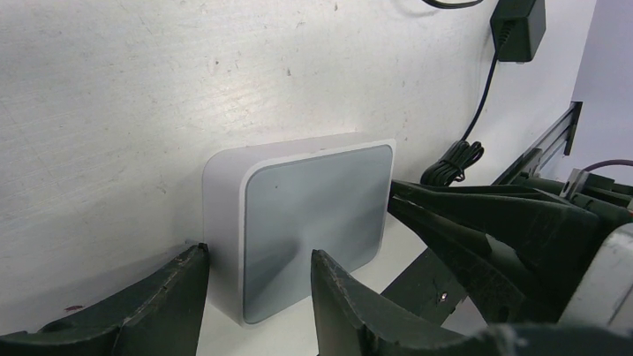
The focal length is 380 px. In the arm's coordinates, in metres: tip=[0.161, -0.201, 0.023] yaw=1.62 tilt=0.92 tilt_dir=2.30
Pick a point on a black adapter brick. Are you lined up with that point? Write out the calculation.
Black adapter brick: at (518, 17)
Where the gripper would land if lowered vertically: (257, 255)
Gap right in the picture ≈ 0.249 m
Gap up in the picture ≈ 0.104 m
Picture right, in the arm's axes = (cos(yaw), sin(yaw)) = (cos(1.62), sin(1.62)) = (-0.049, 0.999)
Picture up, in the arm's axes = (-sin(yaw), cos(yaw)) = (-0.999, -0.049)
Move = gap right × picture right + gap up × picture up = 0.249 × (-0.049, 0.999) + 0.104 × (-0.999, -0.049) = (-0.116, 0.244) m
New position = tip + move = (0.161, -0.201) + (-0.116, 0.244) = (0.045, 0.043) m
Distance to move = √((-0.116)² + 0.244²) = 0.270 m
Lined up (within 0.02 m)? 0.270 ≥ 0.02, so no
